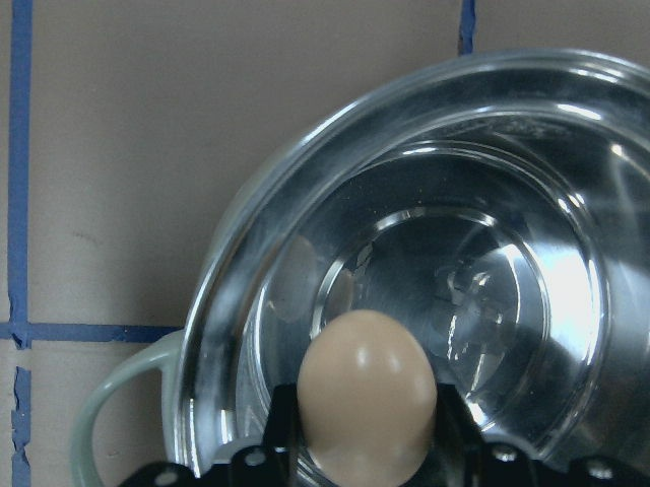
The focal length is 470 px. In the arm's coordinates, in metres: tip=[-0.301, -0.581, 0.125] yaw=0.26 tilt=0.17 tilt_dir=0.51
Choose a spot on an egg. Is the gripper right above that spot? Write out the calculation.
Egg: at (367, 383)
Spot straight below the gripper: (364, 414)
Gap right in the picture ≈ -0.005 m
Gap up in the picture ≈ 0.022 m
Picture right, in the arm's axes = (cos(yaw), sin(yaw)) = (cos(0.26), sin(0.26)) = (0.966, 0.257)
Picture up, in the arm's axes = (-sin(yaw), cos(yaw)) = (-0.257, 0.966)
Move = gap right × picture right + gap up × picture up = -0.005 × (0.966, 0.257) + 0.022 × (-0.257, 0.966) = (-0.010, 0.020) m
New position = tip + move = (-0.301, -0.581) + (-0.010, 0.020) = (-0.311, -0.561) m
Length of the move = √((-0.010)² + 0.020²) = 0.022 m
Lined up (within 0.02 m)? 0.022 ≥ 0.02, so no
